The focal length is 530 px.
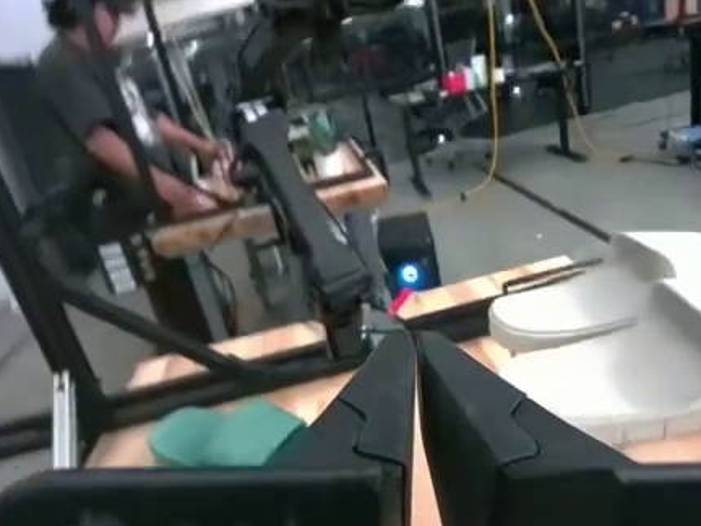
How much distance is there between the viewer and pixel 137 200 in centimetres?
186.8

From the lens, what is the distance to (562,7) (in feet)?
13.958

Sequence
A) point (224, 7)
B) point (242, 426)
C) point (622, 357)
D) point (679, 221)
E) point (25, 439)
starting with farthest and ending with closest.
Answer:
point (224, 7)
point (679, 221)
point (25, 439)
point (242, 426)
point (622, 357)

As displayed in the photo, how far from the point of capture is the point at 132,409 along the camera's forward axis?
757 millimetres

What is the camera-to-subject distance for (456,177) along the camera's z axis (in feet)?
14.928

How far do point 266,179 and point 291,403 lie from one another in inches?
11.96

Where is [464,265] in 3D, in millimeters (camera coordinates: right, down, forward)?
(651, 14, 2977)

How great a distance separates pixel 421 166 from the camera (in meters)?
4.697

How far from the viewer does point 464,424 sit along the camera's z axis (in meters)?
0.073

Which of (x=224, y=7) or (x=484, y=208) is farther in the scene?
(x=224, y=7)

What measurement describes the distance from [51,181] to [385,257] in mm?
1208

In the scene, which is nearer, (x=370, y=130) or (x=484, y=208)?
(x=484, y=208)

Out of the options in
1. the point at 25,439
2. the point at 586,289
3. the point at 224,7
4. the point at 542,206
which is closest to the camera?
the point at 586,289

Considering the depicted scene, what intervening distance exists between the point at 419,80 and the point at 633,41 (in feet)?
6.137

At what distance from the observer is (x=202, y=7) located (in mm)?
4296

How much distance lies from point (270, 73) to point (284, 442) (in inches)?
17.57

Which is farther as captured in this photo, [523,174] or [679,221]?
[523,174]

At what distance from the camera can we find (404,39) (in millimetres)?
4298

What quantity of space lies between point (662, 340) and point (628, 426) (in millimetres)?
83

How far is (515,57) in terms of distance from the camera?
14.423 ft

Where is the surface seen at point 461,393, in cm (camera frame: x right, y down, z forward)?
(1.6, 1.9, 7.6)

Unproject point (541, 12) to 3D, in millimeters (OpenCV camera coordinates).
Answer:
(1574, -2067, 4252)

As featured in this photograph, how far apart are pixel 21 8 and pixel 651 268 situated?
3.980m
